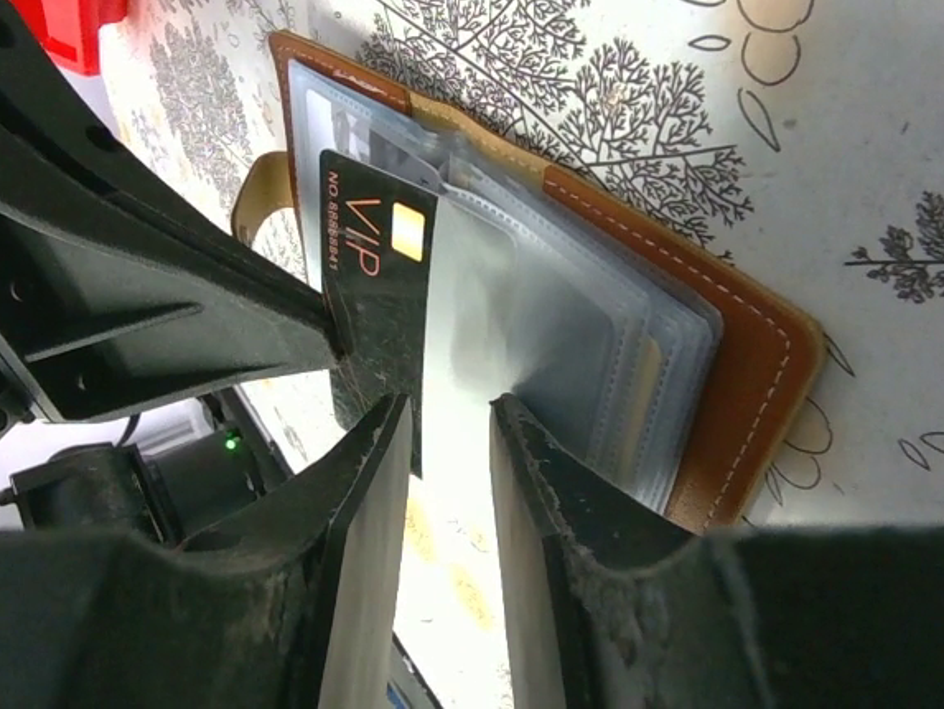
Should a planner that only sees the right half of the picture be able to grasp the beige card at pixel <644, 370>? Yes.
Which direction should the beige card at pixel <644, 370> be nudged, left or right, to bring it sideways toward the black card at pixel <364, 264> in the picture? Left.
